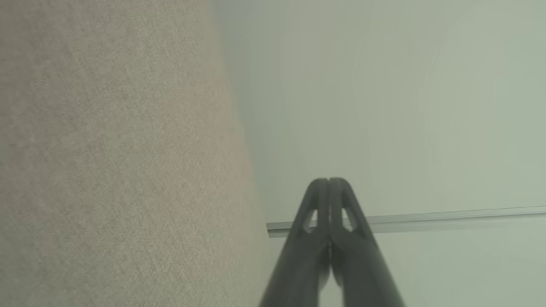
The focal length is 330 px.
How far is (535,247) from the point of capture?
26.51 inches

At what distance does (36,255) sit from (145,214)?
0.070 m

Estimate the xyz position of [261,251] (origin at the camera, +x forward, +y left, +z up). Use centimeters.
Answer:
(48.1, 1.5, -14.0)

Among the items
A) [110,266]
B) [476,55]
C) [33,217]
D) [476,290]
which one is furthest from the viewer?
[476,290]

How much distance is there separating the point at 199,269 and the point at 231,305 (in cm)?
8.6

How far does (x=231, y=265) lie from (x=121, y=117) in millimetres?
200

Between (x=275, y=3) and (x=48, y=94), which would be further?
(x=275, y=3)

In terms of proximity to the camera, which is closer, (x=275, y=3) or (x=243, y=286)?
(x=243, y=286)

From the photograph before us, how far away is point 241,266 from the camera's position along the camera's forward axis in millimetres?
385

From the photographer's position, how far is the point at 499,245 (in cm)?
69.3

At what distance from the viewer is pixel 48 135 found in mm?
164

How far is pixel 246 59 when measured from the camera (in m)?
0.628

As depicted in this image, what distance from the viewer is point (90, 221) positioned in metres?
0.182

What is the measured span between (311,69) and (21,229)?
0.532 m

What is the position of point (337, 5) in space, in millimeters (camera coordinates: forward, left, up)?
(572, -111, 255)

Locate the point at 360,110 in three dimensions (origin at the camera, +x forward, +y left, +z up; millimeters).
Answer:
(627, -168, 83)

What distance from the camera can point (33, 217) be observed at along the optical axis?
15.5cm

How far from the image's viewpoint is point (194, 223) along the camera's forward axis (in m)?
0.281

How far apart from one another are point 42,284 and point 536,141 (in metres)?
0.724

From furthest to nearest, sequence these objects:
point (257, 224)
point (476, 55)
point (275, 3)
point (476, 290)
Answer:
point (476, 290)
point (275, 3)
point (476, 55)
point (257, 224)

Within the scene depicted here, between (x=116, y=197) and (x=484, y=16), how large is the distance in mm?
584

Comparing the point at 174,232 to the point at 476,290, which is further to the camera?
the point at 476,290

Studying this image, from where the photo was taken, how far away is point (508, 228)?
662 millimetres
